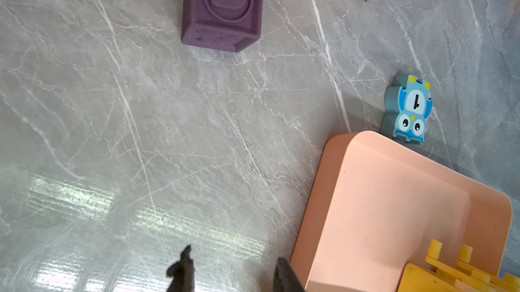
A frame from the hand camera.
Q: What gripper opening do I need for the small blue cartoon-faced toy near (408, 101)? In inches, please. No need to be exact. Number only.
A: 2
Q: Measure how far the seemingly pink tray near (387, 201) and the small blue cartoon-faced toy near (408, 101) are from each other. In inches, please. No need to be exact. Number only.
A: 4
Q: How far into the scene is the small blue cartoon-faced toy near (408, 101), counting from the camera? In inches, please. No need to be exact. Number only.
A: 12
